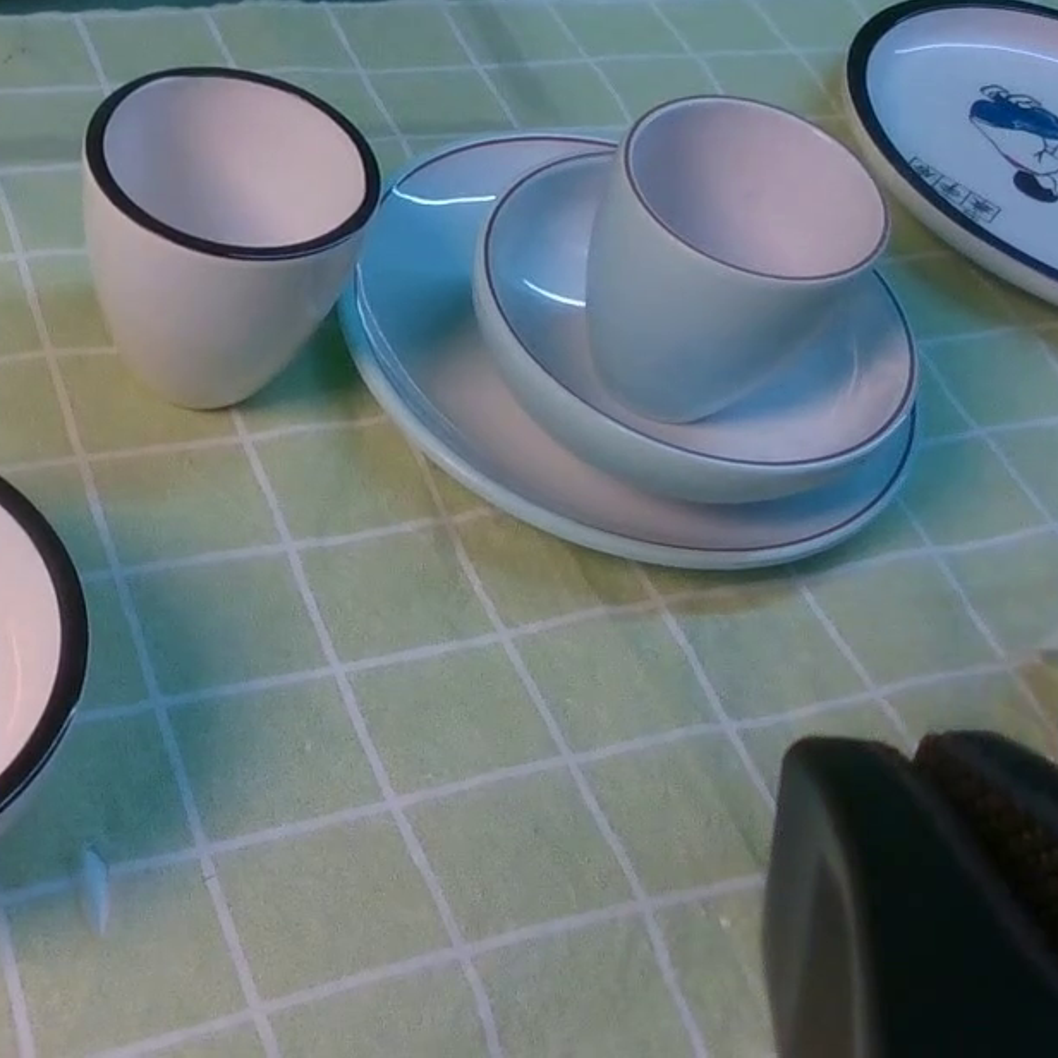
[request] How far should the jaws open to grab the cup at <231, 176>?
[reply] 0.071 metres
